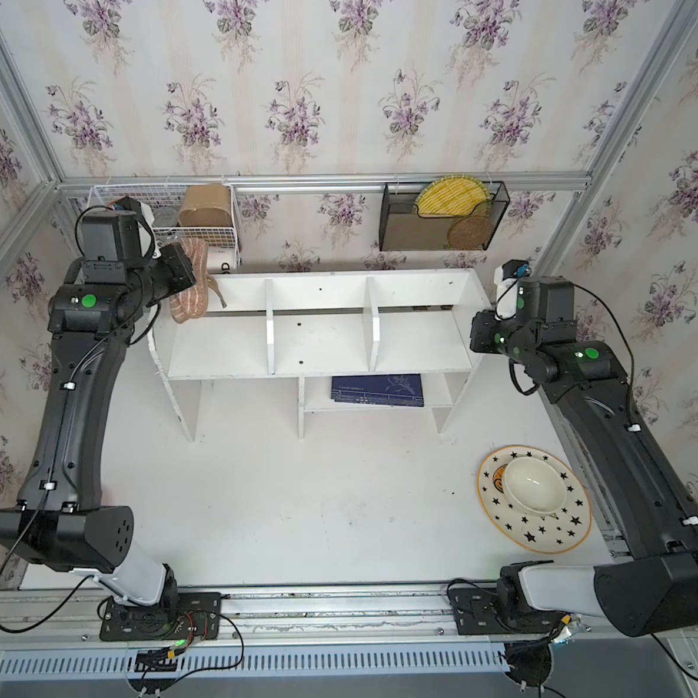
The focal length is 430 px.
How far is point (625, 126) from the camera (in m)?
0.868
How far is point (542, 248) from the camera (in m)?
1.130
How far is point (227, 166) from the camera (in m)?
0.968
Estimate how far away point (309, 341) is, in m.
0.835
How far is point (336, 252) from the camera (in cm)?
113.7
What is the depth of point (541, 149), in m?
0.944
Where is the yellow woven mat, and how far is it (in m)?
(456, 195), 0.964 m
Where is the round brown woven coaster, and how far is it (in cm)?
(472, 234), 99.4 cm
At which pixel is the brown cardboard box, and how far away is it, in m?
(206, 205), 0.890 m
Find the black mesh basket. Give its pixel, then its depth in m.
(402, 228), 0.972 m
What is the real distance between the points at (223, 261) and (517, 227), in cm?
74.1
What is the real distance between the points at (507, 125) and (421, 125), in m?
0.181
